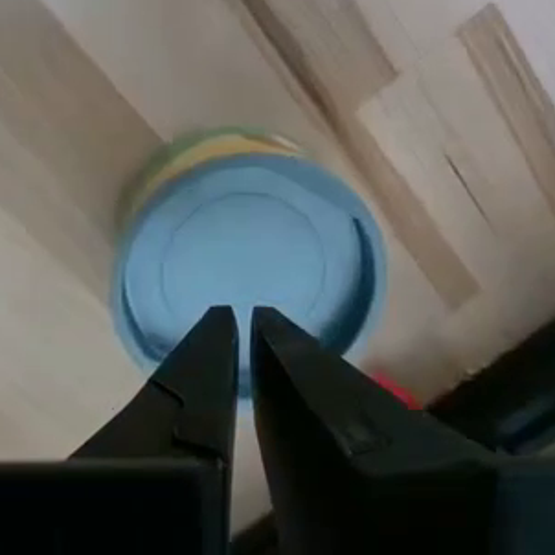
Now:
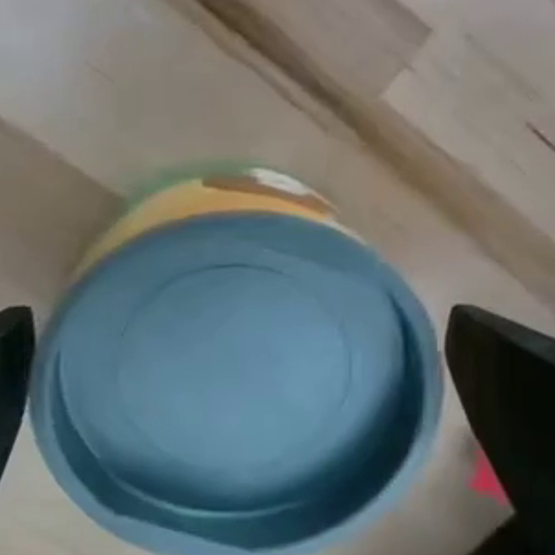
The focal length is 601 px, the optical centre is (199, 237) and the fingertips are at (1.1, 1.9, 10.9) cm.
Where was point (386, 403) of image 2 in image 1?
[345, 304]
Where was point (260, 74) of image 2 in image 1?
[279, 74]
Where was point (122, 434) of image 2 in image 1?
[161, 314]
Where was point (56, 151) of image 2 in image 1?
[131, 100]
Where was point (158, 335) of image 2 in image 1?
[193, 237]
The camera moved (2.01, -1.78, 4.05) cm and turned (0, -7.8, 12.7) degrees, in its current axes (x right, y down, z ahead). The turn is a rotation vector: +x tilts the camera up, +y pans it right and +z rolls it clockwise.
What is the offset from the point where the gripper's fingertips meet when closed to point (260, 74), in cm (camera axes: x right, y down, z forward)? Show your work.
In image 1: (279, 74)
Lens distortion: small
Without the rotation = (279, 74) rotated by (0, 7.8, -12.7) degrees = (324, 47)
Shift in x = 324 - 260 = 64 px
Pixels from centre = 324 - 199 = 125 px
Depth = (focal length × move right - pixels from centre × move ahead) / shift = (601 × 2.01 - 125 × 4.05) / 64 = (1208.01 - 506.25) / 64 = 701.76 / 64 = 11.0 cm
Right of the camera = (x - centre x) × depth / focal length = (260 - 199) × 11.0 / 601 = 1.1 cm
Down from the camera = (y - centre y) × depth / focal length = (74 - 237) × 11.0 / 601 = -3.0 cm
From the fingertips = (right, down, depth) - fingertips = (1.1, -3.0, 11.0) - (1.1, 1.9, 10.9) = (0.0, -4.9, 0.1) cm
Would closing now pinch that exact spot? no
